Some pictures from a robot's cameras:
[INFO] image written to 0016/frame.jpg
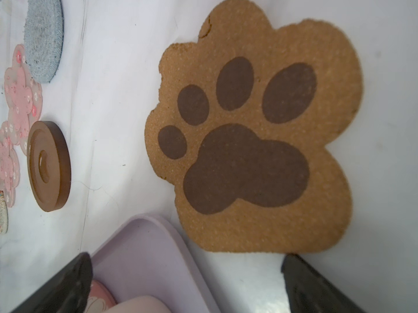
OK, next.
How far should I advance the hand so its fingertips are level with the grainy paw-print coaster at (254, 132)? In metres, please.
0.029 meters
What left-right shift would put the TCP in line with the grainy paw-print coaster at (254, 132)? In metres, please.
Right: 0.036 meters
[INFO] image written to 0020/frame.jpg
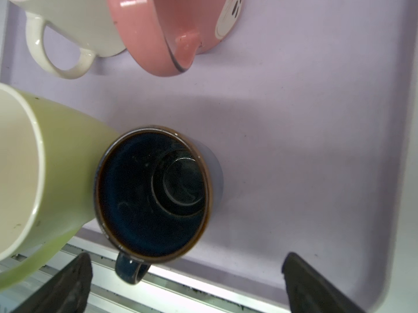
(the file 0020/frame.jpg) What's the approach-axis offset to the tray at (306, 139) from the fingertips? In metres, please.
0.072 meters
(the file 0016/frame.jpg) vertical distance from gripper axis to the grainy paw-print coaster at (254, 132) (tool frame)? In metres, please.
Up: 0.052 meters
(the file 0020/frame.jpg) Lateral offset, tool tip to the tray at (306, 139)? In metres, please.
Right: 0.093 meters
